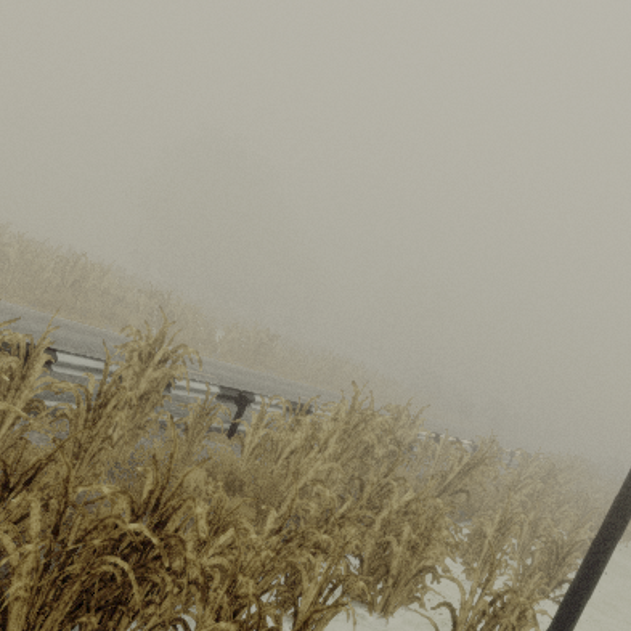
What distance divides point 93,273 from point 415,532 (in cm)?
1540

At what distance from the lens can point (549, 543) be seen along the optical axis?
344 inches

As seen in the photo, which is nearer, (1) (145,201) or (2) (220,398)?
(2) (220,398)

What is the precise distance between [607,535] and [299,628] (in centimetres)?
614

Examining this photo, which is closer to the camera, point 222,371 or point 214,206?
point 222,371

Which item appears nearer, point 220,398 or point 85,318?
point 220,398

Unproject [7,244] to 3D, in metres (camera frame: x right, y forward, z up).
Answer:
(-9.95, 17.15, 2.16)

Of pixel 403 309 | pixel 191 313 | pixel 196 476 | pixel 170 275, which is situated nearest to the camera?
pixel 196 476

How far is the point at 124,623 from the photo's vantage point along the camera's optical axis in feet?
10.5

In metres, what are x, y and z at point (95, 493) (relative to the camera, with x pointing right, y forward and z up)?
(-2.38, 5.39, -1.95)

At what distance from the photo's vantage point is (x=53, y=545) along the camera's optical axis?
267 cm

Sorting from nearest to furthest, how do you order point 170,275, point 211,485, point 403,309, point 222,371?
point 211,485, point 222,371, point 170,275, point 403,309

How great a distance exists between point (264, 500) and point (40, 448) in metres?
2.64

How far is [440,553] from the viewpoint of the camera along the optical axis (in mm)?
5770
